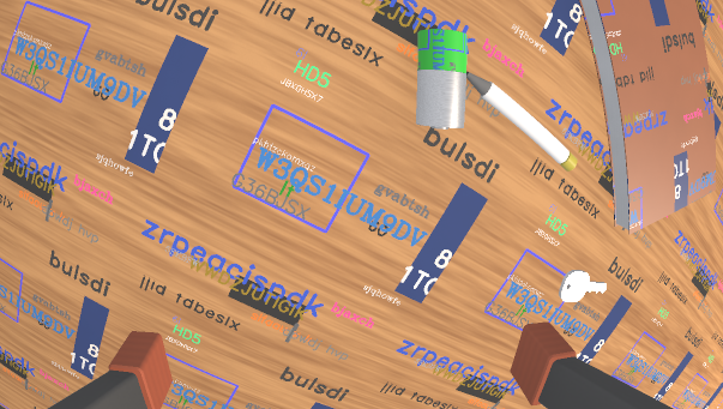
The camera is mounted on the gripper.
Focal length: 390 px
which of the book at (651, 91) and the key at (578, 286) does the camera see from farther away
I think the key.
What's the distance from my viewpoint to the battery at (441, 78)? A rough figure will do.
Looks like 187 mm.
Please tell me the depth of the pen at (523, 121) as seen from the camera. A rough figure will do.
The pen at (523, 121) sits about 213 mm away.
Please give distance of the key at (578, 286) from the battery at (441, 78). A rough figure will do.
Roughly 185 mm.
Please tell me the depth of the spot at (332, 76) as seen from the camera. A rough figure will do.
The depth is 204 mm.
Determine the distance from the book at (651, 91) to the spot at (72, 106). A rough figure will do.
Around 370 mm.
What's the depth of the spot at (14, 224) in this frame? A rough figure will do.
I'd say 196 mm.
